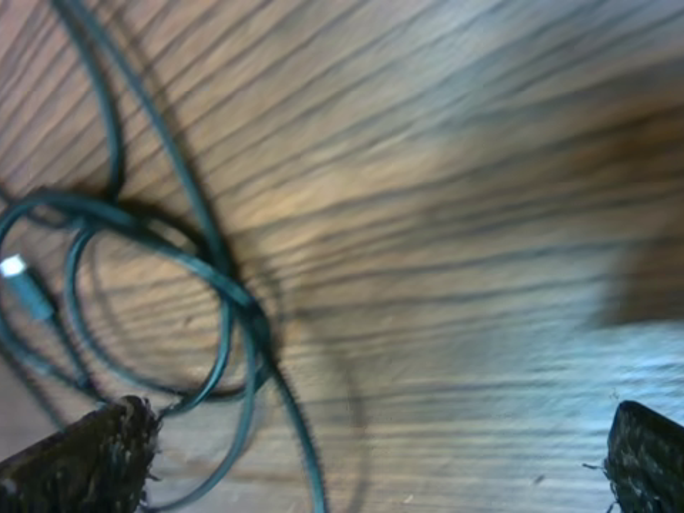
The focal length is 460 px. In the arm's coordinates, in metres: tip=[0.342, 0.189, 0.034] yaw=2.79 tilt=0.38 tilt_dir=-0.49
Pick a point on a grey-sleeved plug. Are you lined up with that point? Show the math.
Grey-sleeved plug: at (29, 291)
Where the gripper would land: (443, 323)
Error right in the picture ≈ -0.186 m
Error up in the picture ≈ -0.024 m, after correcting for the viewing angle (in raw pixels, the point is above the landing spot)
Picture right, in the arm's axes = (cos(yaw), sin(yaw)) = (cos(2.79), sin(2.79)) = (-0.939, 0.344)
Picture up, in the arm's axes = (-sin(yaw), cos(yaw)) = (-0.344, -0.939)
Move = error right × picture right + error up × picture up = -0.186 × (-0.939, 0.344) + (-0.024) × (-0.344, -0.939) = (0.183, -0.041) m
Target = tip + move = (0.342, 0.189) + (0.183, -0.041) = (0.525, 0.148) m
Distance to move = √(0.183² + (-0.041)²) = 0.188 m
Lined up (within 0.02 m)? 0.188 ≥ 0.02, so no
